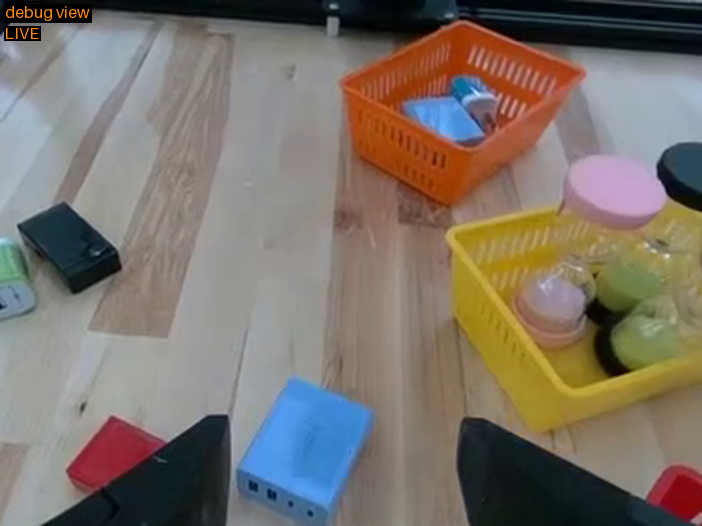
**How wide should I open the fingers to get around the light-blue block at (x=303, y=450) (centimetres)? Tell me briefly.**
In reality, the light-blue block at (x=303, y=450) is 4.5 centimeters wide.

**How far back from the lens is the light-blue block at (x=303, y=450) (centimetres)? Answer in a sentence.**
The camera sees the light-blue block at (x=303, y=450) at a depth of 27.0 centimeters.

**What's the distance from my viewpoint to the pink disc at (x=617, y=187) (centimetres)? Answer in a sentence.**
The image puts the pink disc at (x=617, y=187) at a depth of 27.5 centimeters.

